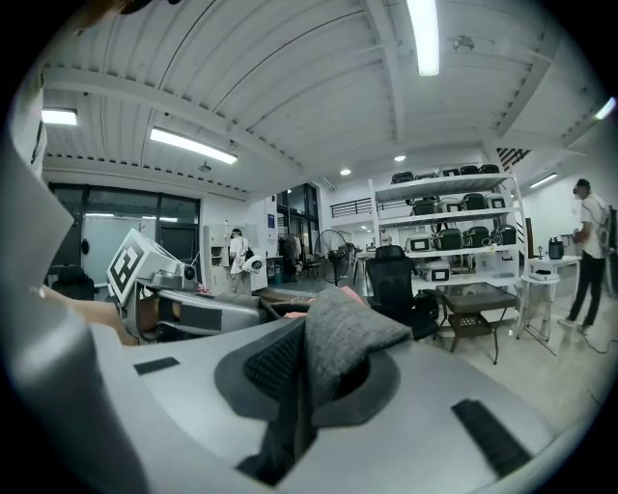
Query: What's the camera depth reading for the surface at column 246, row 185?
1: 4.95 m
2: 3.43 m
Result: 2
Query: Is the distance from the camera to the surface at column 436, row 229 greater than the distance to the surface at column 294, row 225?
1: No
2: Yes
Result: 1
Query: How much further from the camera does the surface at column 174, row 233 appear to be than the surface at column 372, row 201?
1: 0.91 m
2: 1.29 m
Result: 1
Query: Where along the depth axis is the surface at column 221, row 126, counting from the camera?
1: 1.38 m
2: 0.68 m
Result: 1
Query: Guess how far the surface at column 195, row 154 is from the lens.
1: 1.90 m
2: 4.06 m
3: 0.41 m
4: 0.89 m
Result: 1
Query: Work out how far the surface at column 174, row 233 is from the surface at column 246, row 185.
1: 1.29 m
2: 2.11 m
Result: 2
